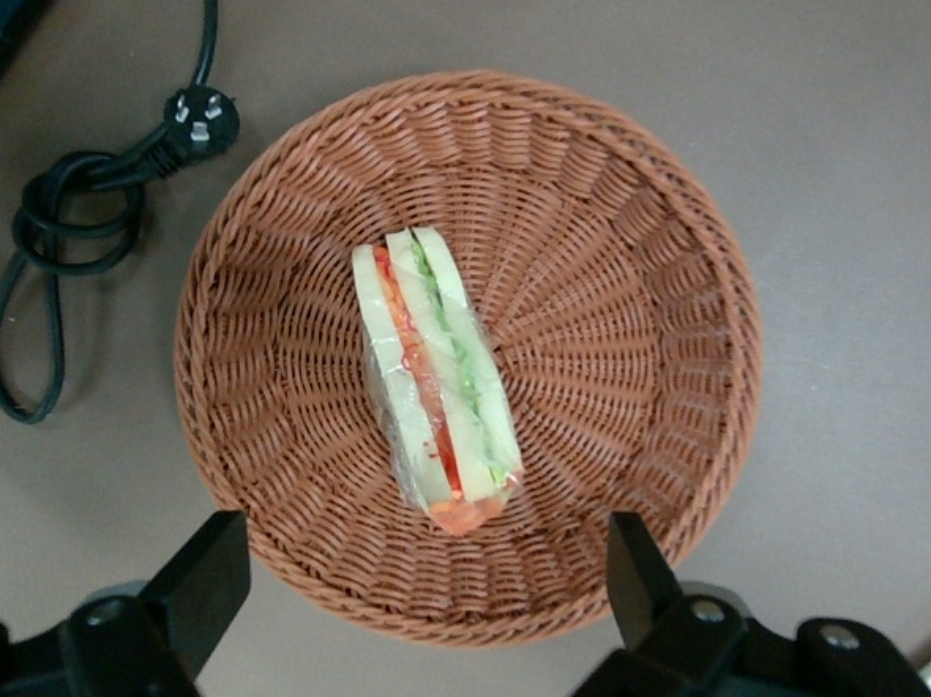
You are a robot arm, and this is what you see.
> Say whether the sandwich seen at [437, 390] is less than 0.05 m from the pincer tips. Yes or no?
No.
